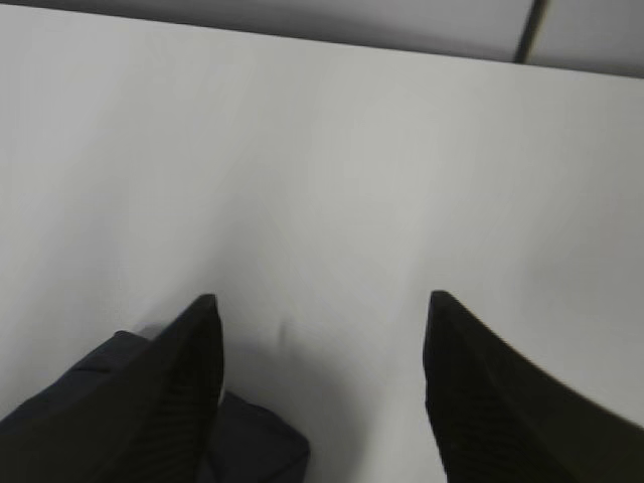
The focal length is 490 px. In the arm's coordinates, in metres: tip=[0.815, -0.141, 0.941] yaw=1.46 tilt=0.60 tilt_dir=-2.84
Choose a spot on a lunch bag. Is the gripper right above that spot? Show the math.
Lunch bag: at (262, 443)
Where the gripper would land: (390, 301)
Error right in the picture ≈ -0.059 m
Error up in the picture ≈ -0.066 m
Picture right, in the arm's axes = (cos(yaw), sin(yaw)) = (cos(1.46), sin(1.46)) = (0.111, 0.994)
Picture up, in the arm's axes = (-sin(yaw), cos(yaw)) = (-0.994, 0.111)
Move = error right · picture right + error up · picture up = -0.059 · (0.111, 0.994) + (-0.066) · (-0.994, 0.111) = (0.059, -0.066) m
Target = tip + move = (0.815, -0.141) + (0.059, -0.066) = (0.874, -0.207) m
Length of the move = √(0.059² + (-0.066)²) = 0.089 m
Lined up (within 0.02 m)? 0.089 ≥ 0.02, so no
